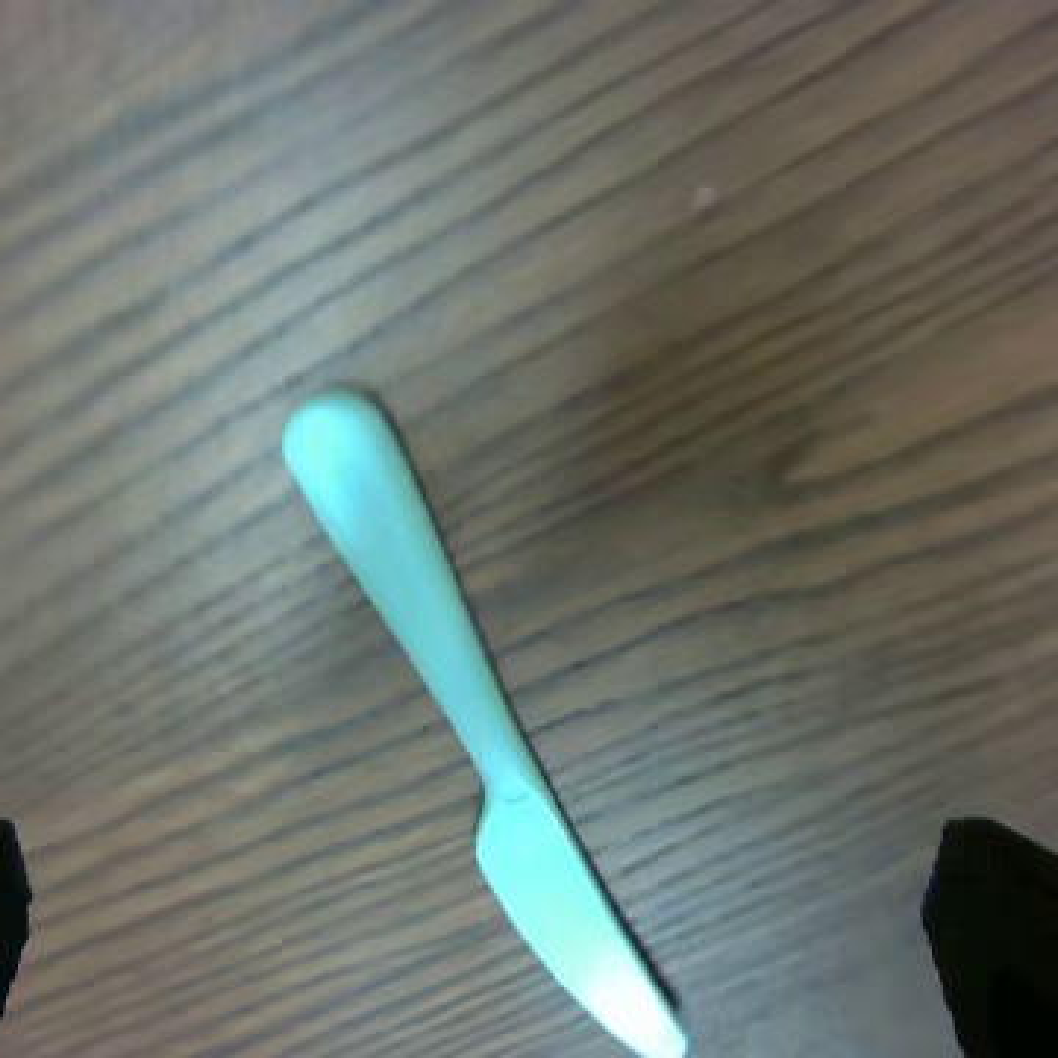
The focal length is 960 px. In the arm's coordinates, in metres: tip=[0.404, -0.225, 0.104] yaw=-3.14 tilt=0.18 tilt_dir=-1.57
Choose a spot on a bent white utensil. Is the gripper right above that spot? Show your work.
Bent white utensil: at (348, 468)
Going straight down, the gripper lands at: (464, 561)
Gap right in the image ≈ -0.024 m
Gap up in the image ≈ 0.020 m
Image right, in the arm's axes = (cos(yaw), sin(yaw)) = (cos(-3.14), sin(-3.14)) = (-1.000, -0.002)
Image up, in the arm's axes = (-sin(yaw), cos(yaw)) = (0.002, -1.000)
Move = gap right * image right + gap up * image up = -0.024 * (-1.000, -0.002) + 0.020 * (0.002, -1.000) = (0.024, -0.020) m
Goal = tip + move = (0.404, -0.225) + (0.024, -0.020) = (0.428, -0.245) m
Distance to move = sqrt(0.024^2 + (-0.020)^2) = 0.031 m
Lined up (within 0.02 m)? 0.031 >= 0.02, so no
